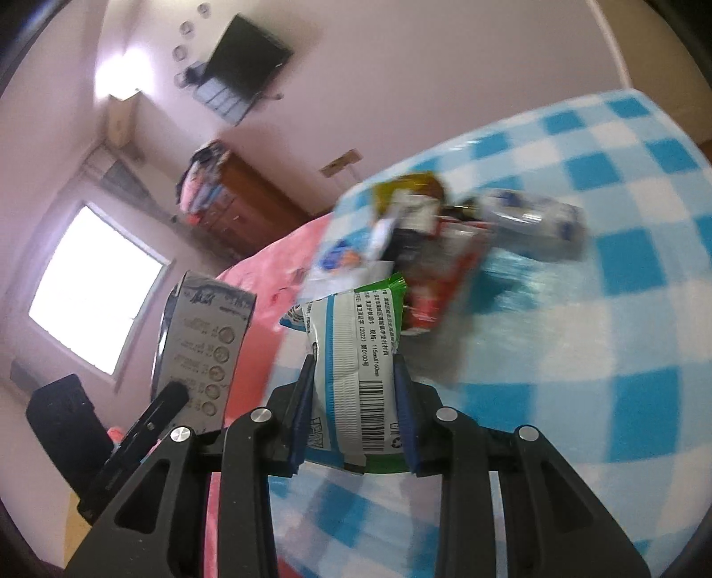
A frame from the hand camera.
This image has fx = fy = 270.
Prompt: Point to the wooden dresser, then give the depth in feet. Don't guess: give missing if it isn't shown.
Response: (249,196), 6.2 feet

